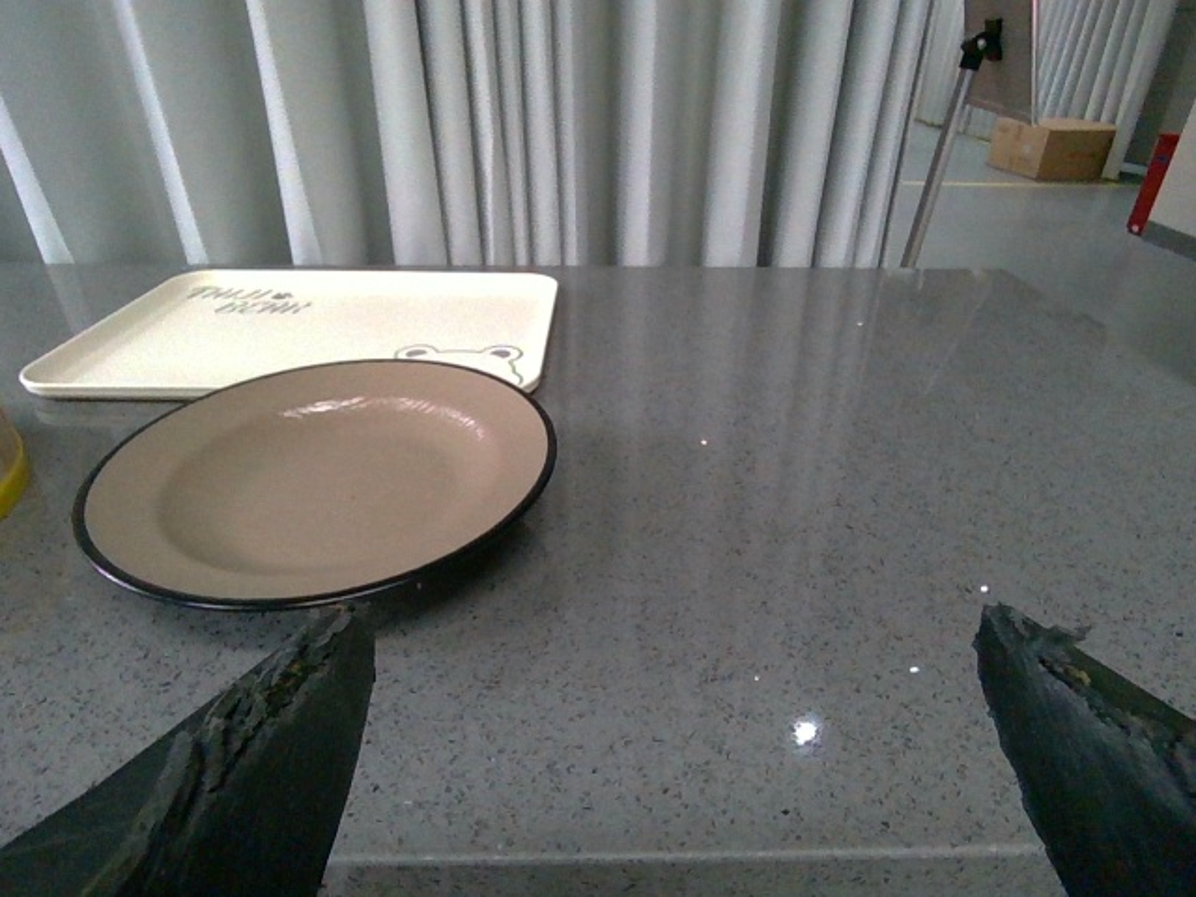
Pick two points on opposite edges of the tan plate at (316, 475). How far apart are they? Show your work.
Actual size ≈ 21.6 cm
Opposite edges: (77, 538), (552, 432)
Apparent size = √((552 - 77)² + (538 - 432)²) = 487 px
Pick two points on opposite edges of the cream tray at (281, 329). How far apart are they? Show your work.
Actual size ≈ 38.0 cm
Opposite edges: (79, 334), (550, 334)
Apparent size = 550 - 79 = 471 px
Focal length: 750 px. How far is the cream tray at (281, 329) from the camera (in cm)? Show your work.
Distance from the camera = focal length · actual size / apparent size = 750 · 38.0 / 471 = 60.5 cm
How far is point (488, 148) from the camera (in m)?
0.736
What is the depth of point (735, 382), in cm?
56.6
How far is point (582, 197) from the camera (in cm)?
77.3
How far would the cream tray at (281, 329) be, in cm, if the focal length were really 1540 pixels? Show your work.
Distance from the camera = focal length · actual size / apparent size = 1540 · 38.0 / 471 = 124.2 cm
